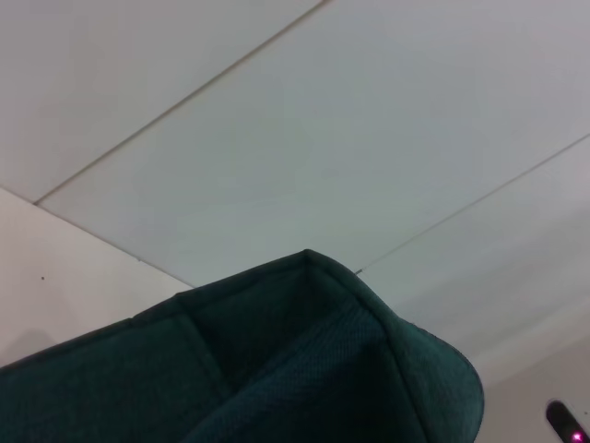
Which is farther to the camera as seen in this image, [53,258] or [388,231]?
[388,231]

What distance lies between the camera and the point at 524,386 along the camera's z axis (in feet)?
5.06

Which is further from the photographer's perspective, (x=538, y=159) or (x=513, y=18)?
(x=538, y=159)

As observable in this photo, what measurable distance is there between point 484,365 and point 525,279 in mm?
439

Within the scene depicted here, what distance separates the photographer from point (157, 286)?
0.53 metres

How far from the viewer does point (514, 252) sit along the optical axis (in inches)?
32.95

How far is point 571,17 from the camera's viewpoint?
0.48 meters

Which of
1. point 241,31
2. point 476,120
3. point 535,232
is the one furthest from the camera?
point 535,232

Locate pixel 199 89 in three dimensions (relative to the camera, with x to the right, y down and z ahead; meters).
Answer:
(-0.063, -0.095, 0.396)

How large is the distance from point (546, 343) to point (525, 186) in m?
0.84

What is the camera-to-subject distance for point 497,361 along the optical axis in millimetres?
1337

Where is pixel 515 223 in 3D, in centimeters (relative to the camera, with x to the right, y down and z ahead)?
(30.3, -0.1, 75.7)

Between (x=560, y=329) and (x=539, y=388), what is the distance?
12.00 inches

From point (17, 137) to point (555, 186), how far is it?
0.61 meters

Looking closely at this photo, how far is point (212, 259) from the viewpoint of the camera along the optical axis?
0.57 metres

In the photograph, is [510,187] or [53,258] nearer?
[53,258]

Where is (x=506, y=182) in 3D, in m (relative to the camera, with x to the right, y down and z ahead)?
(0.252, -0.049, 0.658)

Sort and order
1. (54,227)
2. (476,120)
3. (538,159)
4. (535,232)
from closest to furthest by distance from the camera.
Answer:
(54,227) < (476,120) < (538,159) < (535,232)

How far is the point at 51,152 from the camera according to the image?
394 millimetres

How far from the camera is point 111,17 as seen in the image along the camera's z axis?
0.33 meters

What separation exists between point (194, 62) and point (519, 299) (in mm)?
840

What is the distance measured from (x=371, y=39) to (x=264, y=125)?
0.10 metres

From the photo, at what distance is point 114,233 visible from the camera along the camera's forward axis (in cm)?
48.6
